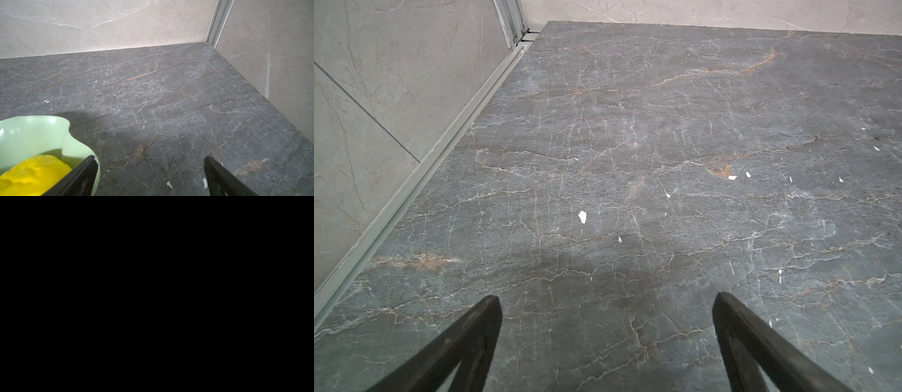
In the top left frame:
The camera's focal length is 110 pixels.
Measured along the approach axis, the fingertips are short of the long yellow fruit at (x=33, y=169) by 9mm.
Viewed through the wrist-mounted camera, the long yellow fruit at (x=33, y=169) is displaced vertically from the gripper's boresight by 24mm down.
